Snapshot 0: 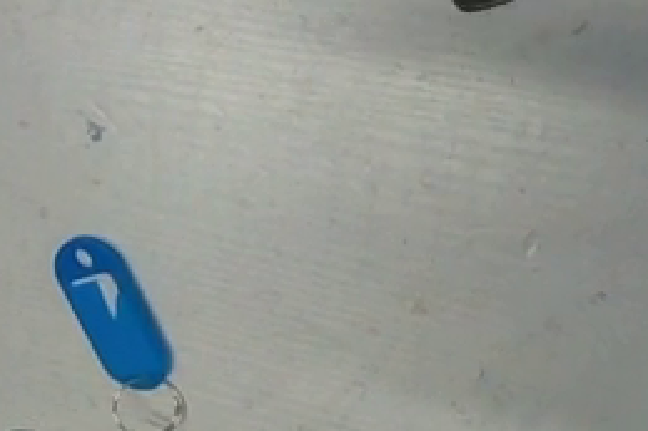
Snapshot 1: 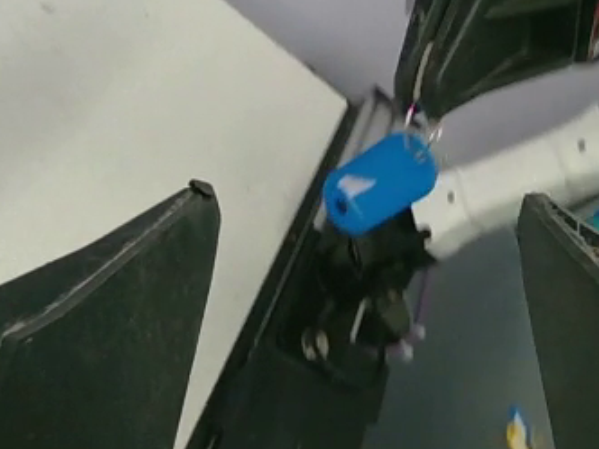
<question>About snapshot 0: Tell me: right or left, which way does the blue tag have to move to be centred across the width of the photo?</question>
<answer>Right.</answer>
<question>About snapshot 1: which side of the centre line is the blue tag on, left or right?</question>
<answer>Right.</answer>
